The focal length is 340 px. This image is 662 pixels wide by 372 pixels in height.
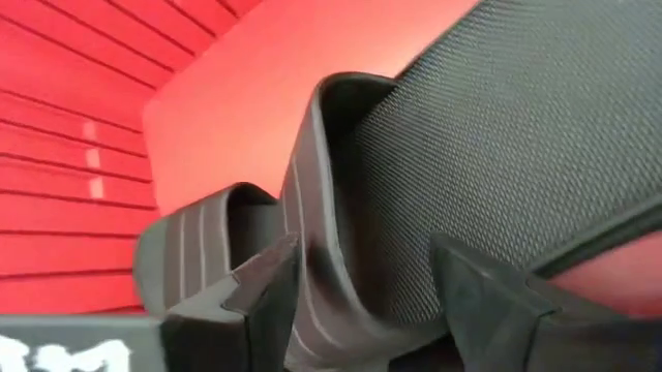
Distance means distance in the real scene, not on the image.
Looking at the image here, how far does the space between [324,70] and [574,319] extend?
18.6 cm

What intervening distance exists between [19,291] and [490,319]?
220 millimetres

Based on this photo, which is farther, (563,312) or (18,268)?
(18,268)

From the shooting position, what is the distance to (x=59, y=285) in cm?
18.4

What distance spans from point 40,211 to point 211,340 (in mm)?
215

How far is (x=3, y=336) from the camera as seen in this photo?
3.4cm

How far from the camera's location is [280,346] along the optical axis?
81 mm

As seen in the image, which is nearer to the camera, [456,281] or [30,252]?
[456,281]

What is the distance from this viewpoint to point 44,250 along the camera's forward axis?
0.611 ft

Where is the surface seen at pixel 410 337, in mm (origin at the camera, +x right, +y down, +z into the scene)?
(26, 51, 112)

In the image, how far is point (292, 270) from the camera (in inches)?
3.41

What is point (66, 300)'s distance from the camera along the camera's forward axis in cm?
18.3

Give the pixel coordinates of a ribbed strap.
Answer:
(191, 259)

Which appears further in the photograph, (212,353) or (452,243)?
(452,243)

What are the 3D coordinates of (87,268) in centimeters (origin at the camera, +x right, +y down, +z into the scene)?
(-14.9, 4.9, 19.9)

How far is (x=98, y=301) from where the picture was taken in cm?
19.6

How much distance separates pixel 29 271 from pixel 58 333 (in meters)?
0.20

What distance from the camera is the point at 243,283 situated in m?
0.07
